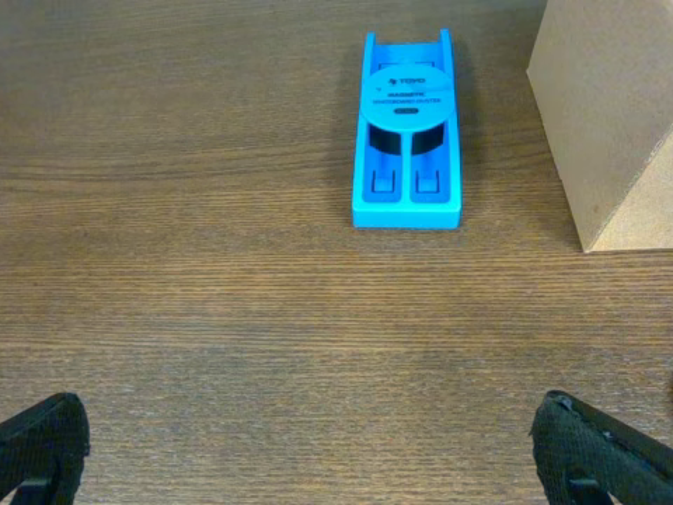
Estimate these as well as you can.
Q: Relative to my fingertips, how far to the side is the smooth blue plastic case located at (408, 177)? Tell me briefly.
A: 4.7 centimeters right or so.
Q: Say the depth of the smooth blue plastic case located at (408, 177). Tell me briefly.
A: Close to 22.6 centimeters.
